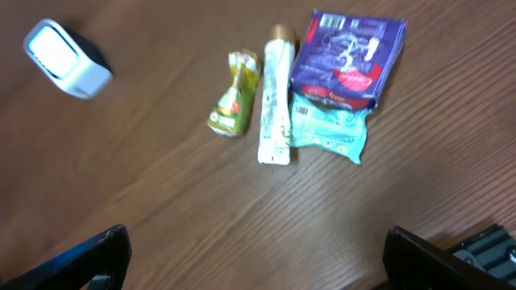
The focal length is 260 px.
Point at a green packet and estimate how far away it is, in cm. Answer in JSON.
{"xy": [230, 116], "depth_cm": 41.0}
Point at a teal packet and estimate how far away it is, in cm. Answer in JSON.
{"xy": [326, 128], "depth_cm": 38.2}
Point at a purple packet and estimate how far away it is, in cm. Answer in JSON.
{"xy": [353, 43], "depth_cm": 34.1}
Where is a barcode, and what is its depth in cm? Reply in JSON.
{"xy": [332, 21], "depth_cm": 36.6}
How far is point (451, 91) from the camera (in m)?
0.363
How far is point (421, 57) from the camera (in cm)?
37.8
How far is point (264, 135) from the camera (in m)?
0.400
